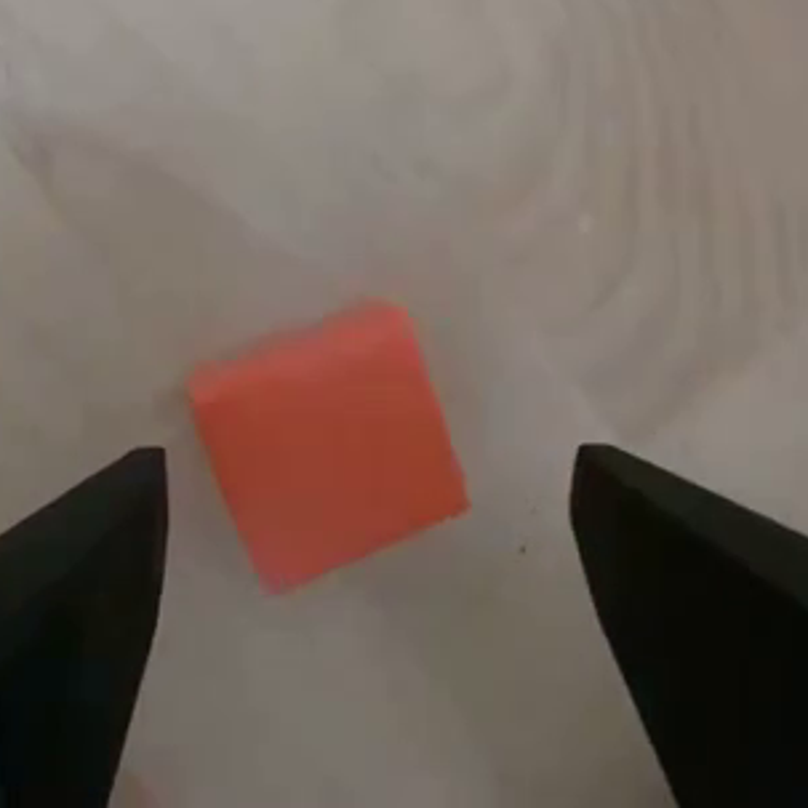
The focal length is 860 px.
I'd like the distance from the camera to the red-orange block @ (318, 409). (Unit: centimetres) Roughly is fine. about 11 cm
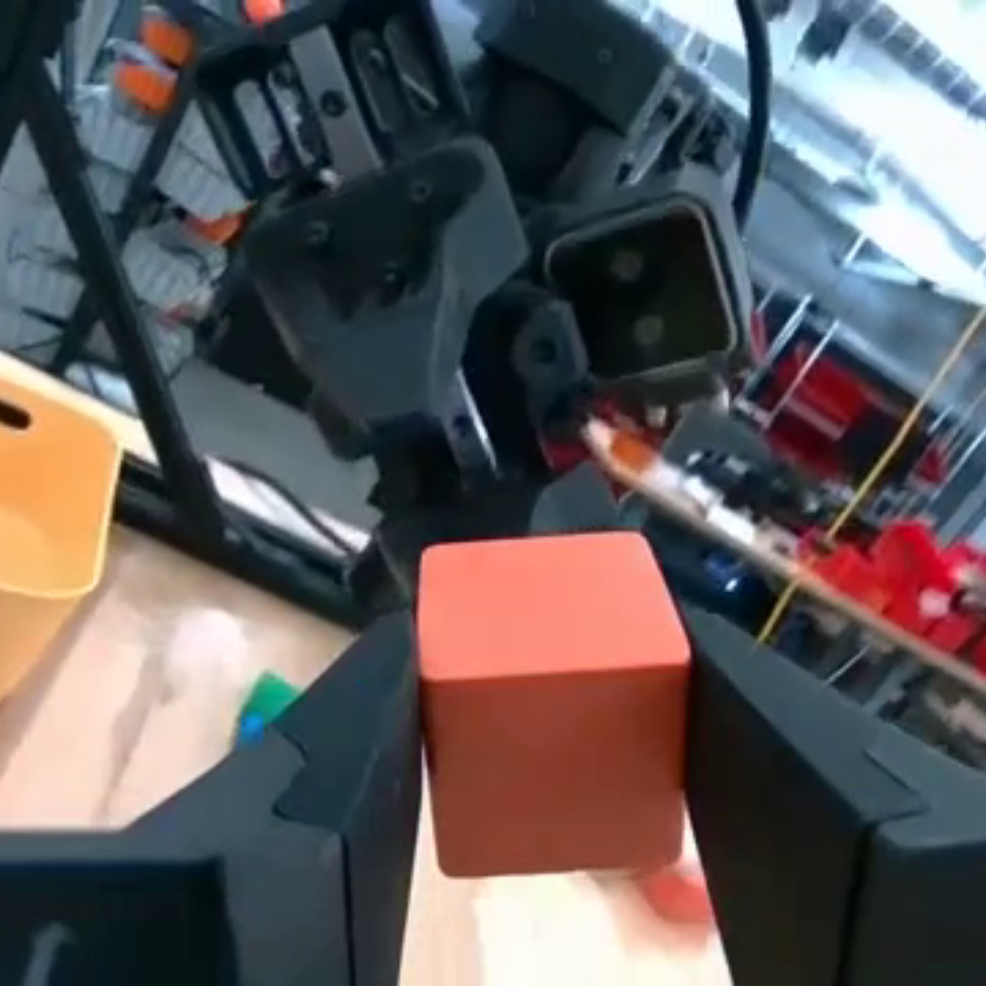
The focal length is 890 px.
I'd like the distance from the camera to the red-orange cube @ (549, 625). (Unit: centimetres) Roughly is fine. about 9 cm
